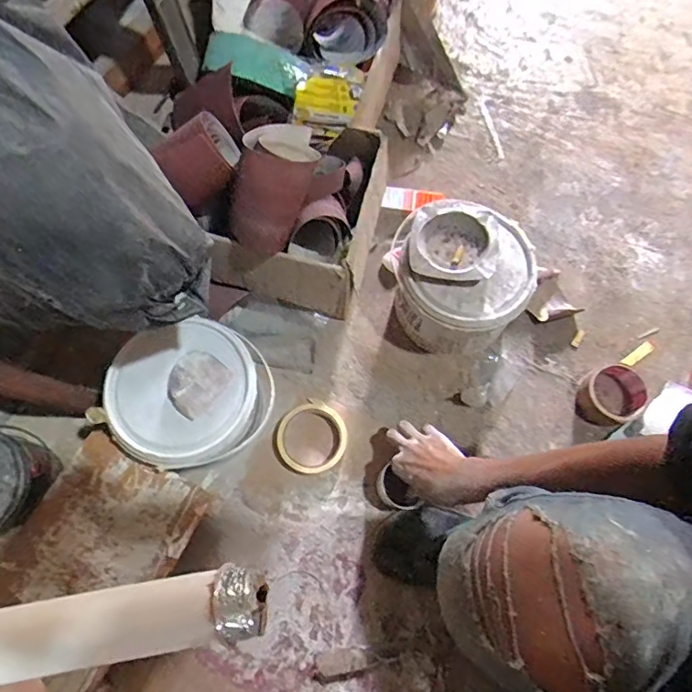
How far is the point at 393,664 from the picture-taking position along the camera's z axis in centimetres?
65.2

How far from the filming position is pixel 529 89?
1016 millimetres

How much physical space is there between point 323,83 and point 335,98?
0.075 ft

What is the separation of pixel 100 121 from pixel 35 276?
131mm

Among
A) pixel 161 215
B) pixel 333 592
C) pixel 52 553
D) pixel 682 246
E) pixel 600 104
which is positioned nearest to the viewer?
pixel 161 215

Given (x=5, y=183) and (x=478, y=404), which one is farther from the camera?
(x=478, y=404)

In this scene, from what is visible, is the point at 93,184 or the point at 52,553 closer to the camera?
the point at 93,184

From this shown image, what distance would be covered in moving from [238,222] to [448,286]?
0.281 m

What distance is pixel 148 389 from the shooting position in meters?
0.603

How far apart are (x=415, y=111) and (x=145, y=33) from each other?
1.511ft

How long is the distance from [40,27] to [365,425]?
0.570m

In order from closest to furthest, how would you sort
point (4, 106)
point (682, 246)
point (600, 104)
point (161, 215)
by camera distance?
1. point (4, 106)
2. point (161, 215)
3. point (682, 246)
4. point (600, 104)

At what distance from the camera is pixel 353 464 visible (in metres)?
0.733

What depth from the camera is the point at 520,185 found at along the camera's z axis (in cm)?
93.1

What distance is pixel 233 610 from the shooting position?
170 mm

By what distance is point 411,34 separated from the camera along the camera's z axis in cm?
86.7

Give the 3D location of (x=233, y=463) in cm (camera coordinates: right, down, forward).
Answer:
(-15.7, 16.4, 72.1)

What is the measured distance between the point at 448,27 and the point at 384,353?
0.700m

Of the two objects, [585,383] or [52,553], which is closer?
[52,553]

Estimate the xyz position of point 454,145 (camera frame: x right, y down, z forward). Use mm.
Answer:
(197, -363, 936)

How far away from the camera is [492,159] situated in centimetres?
94.7

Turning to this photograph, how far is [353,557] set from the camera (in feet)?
2.278

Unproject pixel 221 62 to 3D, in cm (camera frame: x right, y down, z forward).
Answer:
(-15.4, -35.2, 64.1)
